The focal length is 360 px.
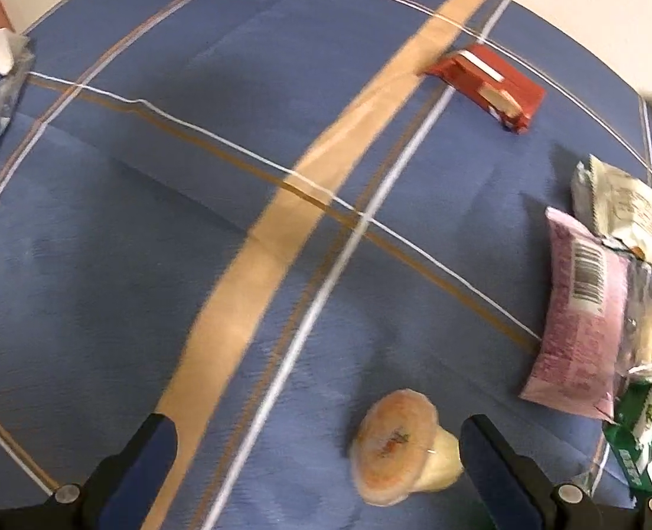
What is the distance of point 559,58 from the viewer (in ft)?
0.869

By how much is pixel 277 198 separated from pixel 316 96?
7.7cm

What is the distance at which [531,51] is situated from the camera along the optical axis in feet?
0.850

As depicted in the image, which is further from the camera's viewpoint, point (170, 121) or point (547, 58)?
point (547, 58)

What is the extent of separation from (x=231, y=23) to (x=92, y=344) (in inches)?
9.60

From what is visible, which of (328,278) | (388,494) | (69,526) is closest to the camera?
(69,526)

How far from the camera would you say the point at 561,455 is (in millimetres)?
148

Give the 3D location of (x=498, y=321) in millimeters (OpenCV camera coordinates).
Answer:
(88, 26, 169)

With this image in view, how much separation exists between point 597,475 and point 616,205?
162 mm

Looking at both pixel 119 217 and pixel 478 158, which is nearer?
pixel 119 217

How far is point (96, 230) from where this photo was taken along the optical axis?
16.6 cm

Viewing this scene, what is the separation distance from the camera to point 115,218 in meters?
0.169

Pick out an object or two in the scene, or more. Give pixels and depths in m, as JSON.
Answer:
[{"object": "jelly cup", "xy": [400, 446], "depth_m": 0.121}]

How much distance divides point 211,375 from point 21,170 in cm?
19.8

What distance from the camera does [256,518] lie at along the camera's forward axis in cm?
12.8

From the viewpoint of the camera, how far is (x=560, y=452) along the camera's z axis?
0.487 ft

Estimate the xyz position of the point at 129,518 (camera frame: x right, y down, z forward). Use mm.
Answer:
(-47, 58, 61)

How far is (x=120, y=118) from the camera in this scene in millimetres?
192
